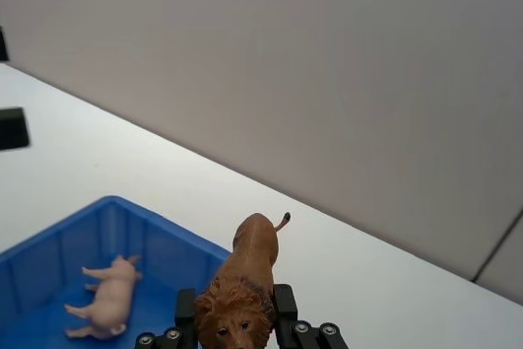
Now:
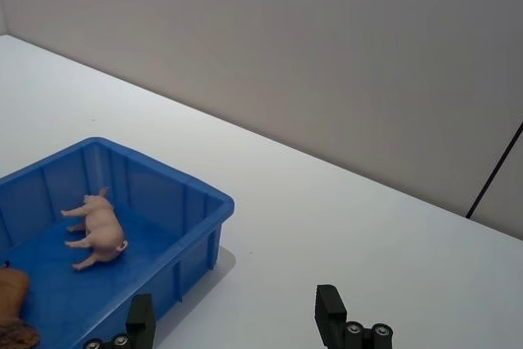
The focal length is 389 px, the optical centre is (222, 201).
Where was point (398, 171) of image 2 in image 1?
[405, 232]
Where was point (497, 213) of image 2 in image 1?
[504, 279]
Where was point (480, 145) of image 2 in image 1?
[488, 215]
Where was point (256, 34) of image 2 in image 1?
[269, 89]
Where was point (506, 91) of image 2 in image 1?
[516, 167]
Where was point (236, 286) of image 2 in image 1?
out of view
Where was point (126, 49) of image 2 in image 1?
[131, 91]
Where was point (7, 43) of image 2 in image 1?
[5, 74]
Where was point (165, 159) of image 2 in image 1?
[174, 211]
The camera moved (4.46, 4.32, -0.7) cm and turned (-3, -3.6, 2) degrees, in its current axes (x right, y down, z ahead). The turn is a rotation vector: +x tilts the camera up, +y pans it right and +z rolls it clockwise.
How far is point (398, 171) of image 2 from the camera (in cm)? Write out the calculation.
Same point in image 1: (405, 232)
Lens distortion: small
Corrected for the turn = (405, 232) rotated by (3, 3.6, -2) degrees = (436, 205)
Parallax in x = 436 − 398 = 38 px
Pixels from centre = 436 − 222 = 214 px
Depth = (focal length × move right − pixels from centre × move ahead) / parallax = (389 × 4.46 − 214 × (-0.7)) / 38 = (1734.94 − (-149.8)) / 38 = 1884.74 / 38 = 49.6 cm
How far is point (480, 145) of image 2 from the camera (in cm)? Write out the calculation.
Same point in image 1: (488, 215)
Lens distortion: small
Corrected for the turn = (488, 215) rotated by (3, 3.6, -2) degrees = (526, 185)
Parallax in x = 526 − 480 = 46 px
Pixels from centre = 526 − 222 = 304 px
Depth = (focal length × move right − pixels from centre × move ahead) / parallax = (389 × 4.46 − 304 × (-0.7)) / 46 = (1734.94 − (-212.8)) / 46 = 1947.74 / 46 = 42.3 cm
